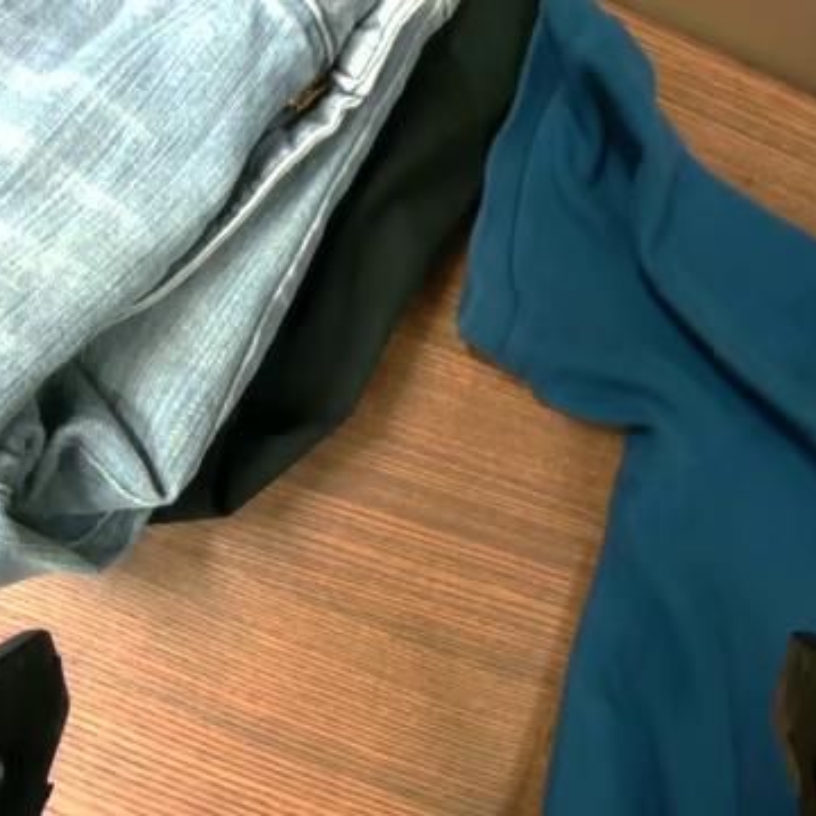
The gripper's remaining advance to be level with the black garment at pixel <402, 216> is 187 millimeters.
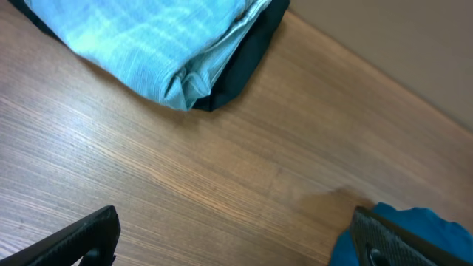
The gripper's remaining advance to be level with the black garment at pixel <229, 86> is 270 millimeters.
